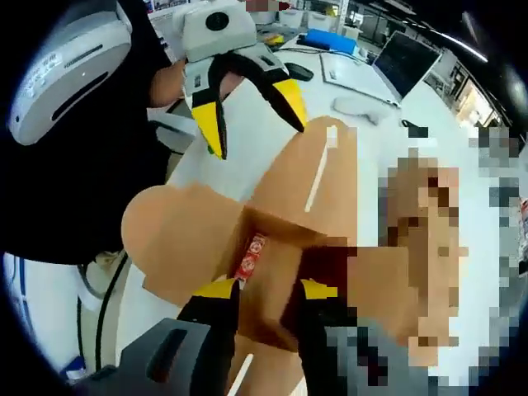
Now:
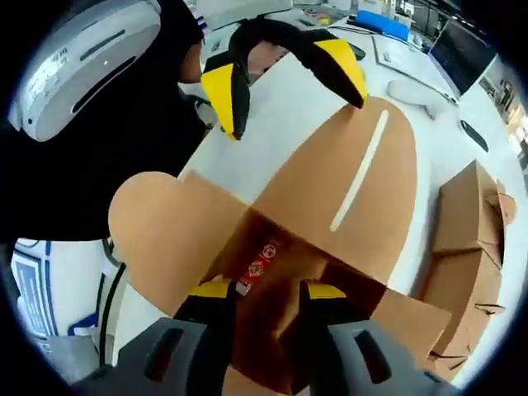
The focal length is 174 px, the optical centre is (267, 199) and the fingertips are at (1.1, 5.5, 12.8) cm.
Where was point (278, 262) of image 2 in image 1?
[265, 255]
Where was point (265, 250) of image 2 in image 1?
[252, 246]
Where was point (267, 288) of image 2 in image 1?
[262, 278]
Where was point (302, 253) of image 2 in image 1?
[282, 245]
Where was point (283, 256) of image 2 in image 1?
[268, 249]
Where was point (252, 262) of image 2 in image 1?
[243, 259]
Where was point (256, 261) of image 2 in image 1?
[246, 257]
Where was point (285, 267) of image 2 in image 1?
[271, 258]
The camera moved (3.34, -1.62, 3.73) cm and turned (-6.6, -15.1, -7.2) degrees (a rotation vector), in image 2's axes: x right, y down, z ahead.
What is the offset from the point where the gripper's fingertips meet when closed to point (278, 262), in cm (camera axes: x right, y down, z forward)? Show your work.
Same point in image 1: (265, 255)
Lens distortion: small
With the camera's turn undone = (265, 255) rotated by (6.6, 15.1, 7.2) degrees = (305, 237)
Parallax in x = 305 - 278 = 27 px
Pixels from centre = 305 - 267 = 38 px
Depth = (focal length · move right - pixels from centre · move ahead) / parallax = (174 · 3.34 - 38 · 3.73) / 27 = (581.16 - 141.74) / 27 = 439.42 / 27 = 16.3 cm
Right of the camera ≈ 1.1 cm
Down from the camera ≈ 6.3 cm
Offset = (right, down, depth) - fingertips = (1.1, 6.3, 16.3) - (1.1, 5.5, 12.8) = (0.0, 0.8, 3.5) cm
Would closing now pinch that exact spot? no
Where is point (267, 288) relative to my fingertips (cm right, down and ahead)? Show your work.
Same point in image 1: (262, 278)
Lens distortion: small
With the camera's turn undone = (262, 278) rotated by (6.6, 15.1, 7.2) degrees = (299, 258)
Parallax in x = 299 - 267 = 32 px
Pixels from centre = 299 - 267 = 32 px
Depth = (focal length · move right - pixels from centre · move ahead) / parallax = (174 · 3.34 - 32 · 3.73) / 32 = (581.16 - 119.36) / 32 = 461.8 / 32 = 14.4 cm
Right of the camera ≈ 0.0 cm
Down from the camera ≈ 8.1 cm
Offset = (right, down, depth) - fingertips = (0.0, 8.1, 14.4) - (1.1, 5.5, 12.8) = (-1.1, 2.6, 1.6) cm
Would closing now pinch that exact spot? no
